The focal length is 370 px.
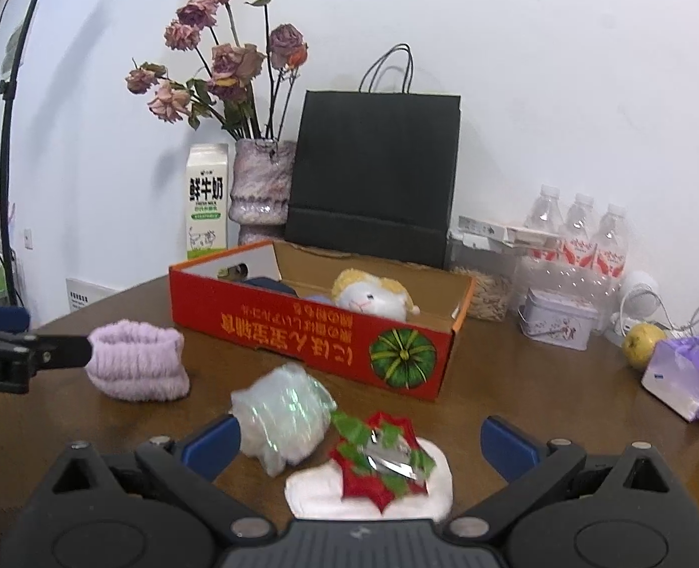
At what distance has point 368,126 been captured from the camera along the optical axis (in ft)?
1.727

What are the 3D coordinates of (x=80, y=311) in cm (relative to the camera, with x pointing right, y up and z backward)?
(-39.0, -2.6, -43.7)

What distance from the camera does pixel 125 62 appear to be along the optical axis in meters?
0.776

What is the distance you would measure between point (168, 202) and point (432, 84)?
25.43 inches

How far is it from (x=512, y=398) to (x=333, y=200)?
1.268 ft

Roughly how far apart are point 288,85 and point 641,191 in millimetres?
677

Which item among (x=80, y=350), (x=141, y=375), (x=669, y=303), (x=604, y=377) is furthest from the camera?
(x=669, y=303)

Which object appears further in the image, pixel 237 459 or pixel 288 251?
pixel 288 251

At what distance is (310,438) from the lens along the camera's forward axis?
0.206 meters

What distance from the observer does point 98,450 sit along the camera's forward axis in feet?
0.672

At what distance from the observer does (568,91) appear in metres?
0.495

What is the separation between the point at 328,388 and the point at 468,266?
12.22 inches

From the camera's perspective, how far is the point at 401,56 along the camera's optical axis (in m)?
0.580

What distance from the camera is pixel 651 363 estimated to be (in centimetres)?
34.8

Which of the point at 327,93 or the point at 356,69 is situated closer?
the point at 327,93

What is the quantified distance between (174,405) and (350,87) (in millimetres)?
600

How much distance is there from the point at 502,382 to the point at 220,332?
309 millimetres

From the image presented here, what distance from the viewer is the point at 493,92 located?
544mm

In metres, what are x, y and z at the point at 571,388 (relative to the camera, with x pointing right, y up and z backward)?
(0.250, -0.111, -0.353)

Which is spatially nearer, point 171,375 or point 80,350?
point 80,350

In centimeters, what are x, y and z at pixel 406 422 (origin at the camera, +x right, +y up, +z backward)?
(3.4, -8.3, -21.3)

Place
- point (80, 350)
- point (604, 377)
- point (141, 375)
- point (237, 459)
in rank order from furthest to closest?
point (604, 377)
point (141, 375)
point (237, 459)
point (80, 350)

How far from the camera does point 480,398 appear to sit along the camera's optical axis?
328 mm
